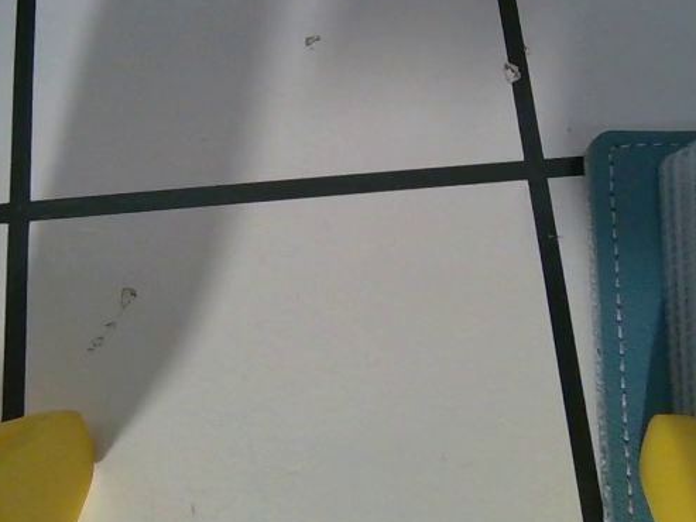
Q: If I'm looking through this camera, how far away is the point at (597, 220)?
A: 103 millimeters.
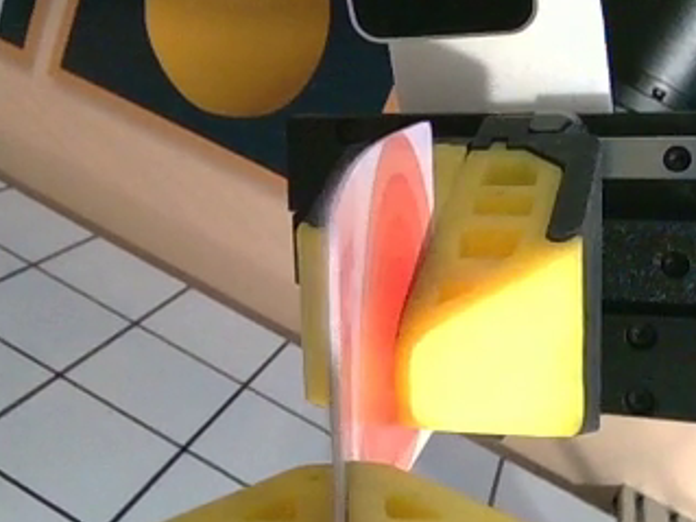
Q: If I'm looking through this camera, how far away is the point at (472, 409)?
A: 136 millimeters.
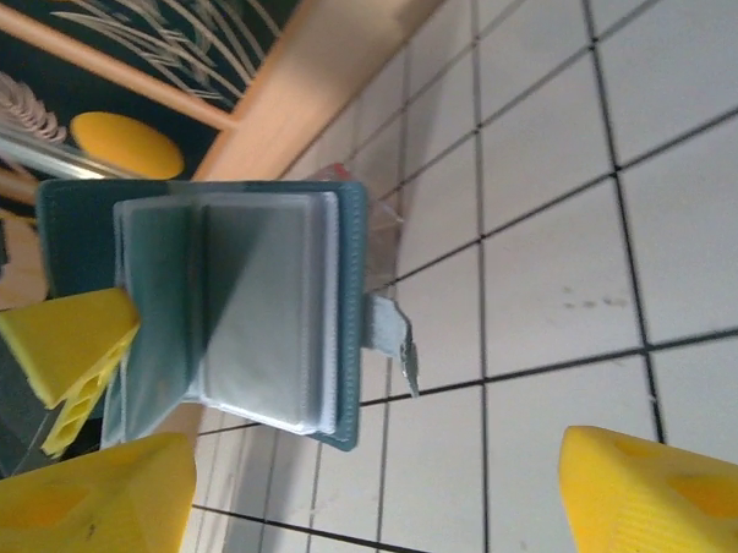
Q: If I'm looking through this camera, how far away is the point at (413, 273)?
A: 397 millimeters.
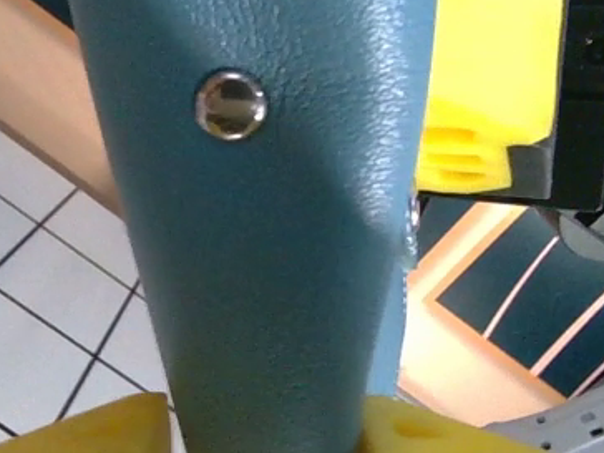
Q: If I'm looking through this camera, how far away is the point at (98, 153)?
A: 688 millimeters.
